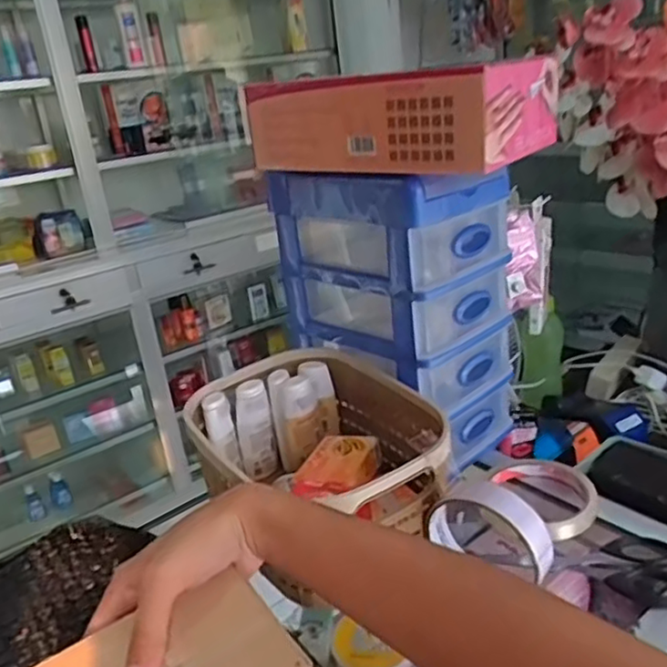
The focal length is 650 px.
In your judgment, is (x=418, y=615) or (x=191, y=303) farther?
(x=191, y=303)

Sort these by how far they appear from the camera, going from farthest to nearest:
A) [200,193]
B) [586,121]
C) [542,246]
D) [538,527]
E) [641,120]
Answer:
[200,193]
[586,121]
[641,120]
[542,246]
[538,527]

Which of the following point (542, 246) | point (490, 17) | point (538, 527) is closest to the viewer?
point (538, 527)

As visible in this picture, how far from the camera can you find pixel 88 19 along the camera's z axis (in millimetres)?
1734

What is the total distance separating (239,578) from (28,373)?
60.35 inches

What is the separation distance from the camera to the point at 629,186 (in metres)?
1.099

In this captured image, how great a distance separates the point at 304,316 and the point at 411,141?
224 millimetres

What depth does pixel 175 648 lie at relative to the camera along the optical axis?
328 mm

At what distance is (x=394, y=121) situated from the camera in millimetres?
458

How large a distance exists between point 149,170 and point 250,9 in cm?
60.7

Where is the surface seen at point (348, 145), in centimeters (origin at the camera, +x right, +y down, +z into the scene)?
(1.1, -14.1, 48.7)

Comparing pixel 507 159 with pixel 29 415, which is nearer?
pixel 507 159

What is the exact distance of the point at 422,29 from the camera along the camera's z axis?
2483mm

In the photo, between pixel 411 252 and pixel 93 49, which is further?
pixel 93 49

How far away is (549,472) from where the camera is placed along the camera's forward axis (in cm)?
55.5

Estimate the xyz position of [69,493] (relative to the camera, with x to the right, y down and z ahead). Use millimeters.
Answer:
(-732, 444, 1810)

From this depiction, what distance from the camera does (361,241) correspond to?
537 mm

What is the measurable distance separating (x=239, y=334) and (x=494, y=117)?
5.357ft

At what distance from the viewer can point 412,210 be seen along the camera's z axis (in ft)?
1.591

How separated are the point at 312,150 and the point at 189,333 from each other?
1.448 meters

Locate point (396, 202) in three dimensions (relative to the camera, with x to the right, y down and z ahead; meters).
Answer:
(0.047, -0.097, 0.486)

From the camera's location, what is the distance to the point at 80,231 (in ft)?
5.899

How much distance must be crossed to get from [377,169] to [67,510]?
5.437 feet
